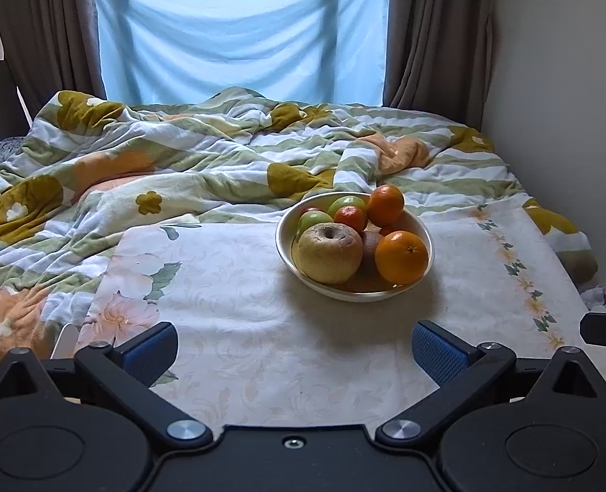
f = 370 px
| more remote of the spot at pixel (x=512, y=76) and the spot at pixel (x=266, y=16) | The spot at pixel (x=266, y=16) |
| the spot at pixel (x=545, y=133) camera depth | 98 cm |
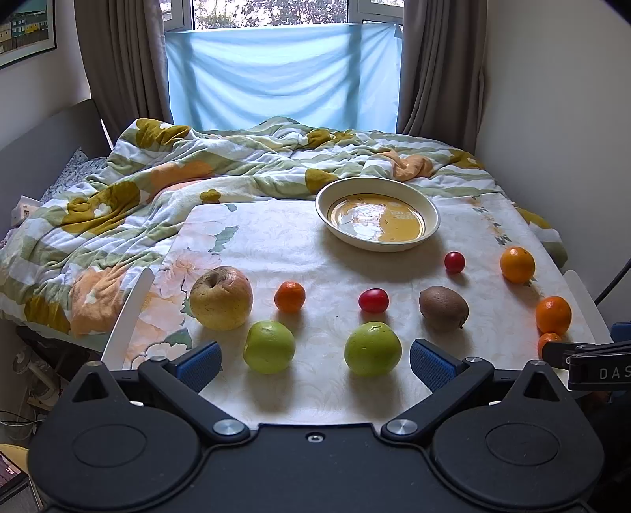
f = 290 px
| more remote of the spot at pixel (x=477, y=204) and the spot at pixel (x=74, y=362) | The spot at pixel (x=74, y=362) |
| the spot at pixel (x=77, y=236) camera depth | 70 cm |
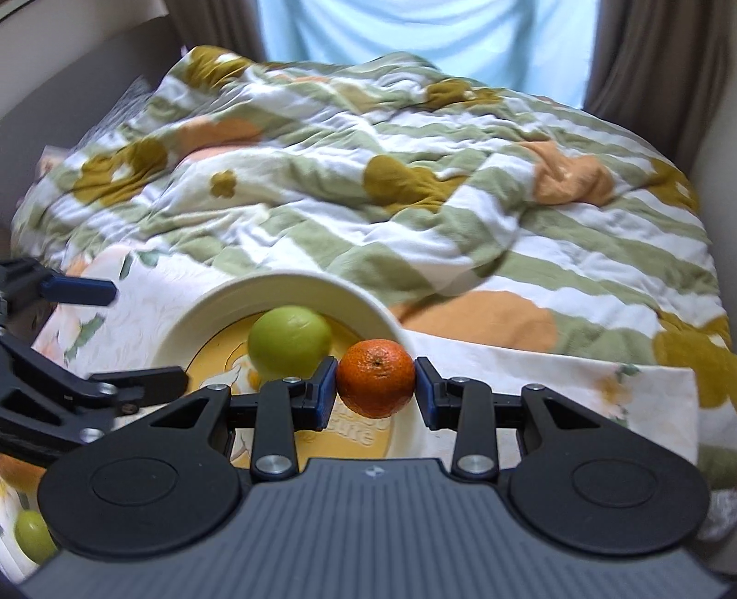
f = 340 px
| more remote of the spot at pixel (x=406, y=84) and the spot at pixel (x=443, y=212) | The spot at pixel (x=406, y=84) |
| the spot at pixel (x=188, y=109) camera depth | 81 cm |
